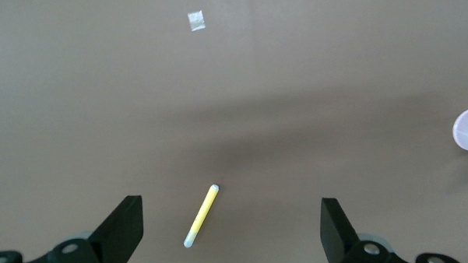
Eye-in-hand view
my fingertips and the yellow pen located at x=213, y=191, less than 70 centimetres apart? Yes
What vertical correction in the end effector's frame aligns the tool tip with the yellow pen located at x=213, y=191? Down by 15.6 centimetres
